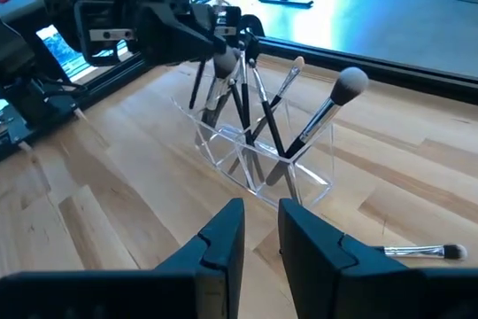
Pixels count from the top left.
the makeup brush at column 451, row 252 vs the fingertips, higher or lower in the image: lower
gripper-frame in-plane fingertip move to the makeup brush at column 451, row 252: 14.6 cm to the right and 8.1 cm down
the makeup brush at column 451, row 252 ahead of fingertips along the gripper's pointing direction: 7.6 cm
